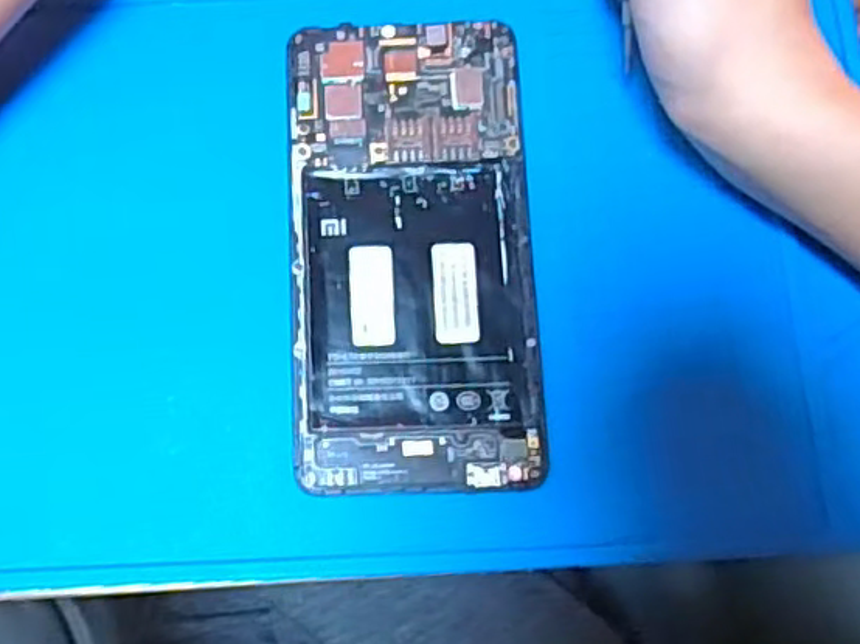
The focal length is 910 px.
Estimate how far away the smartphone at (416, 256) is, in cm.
28.1
